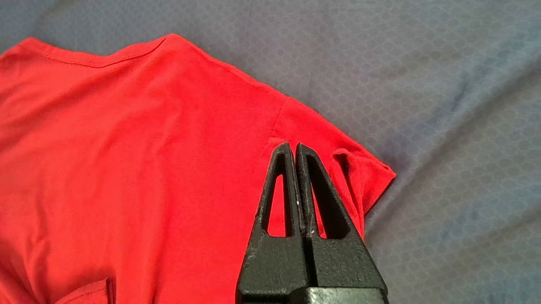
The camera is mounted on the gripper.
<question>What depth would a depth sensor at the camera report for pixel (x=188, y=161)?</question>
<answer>Maybe 253 mm.</answer>
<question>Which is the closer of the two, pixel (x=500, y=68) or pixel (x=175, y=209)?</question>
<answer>Pixel (x=500, y=68) is in front.</answer>
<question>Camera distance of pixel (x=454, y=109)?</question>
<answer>About 195 mm.</answer>
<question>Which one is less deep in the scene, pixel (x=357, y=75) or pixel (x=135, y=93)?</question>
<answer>Pixel (x=357, y=75) is closest.</answer>
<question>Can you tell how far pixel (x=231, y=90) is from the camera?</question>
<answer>Close to 245 mm.</answer>
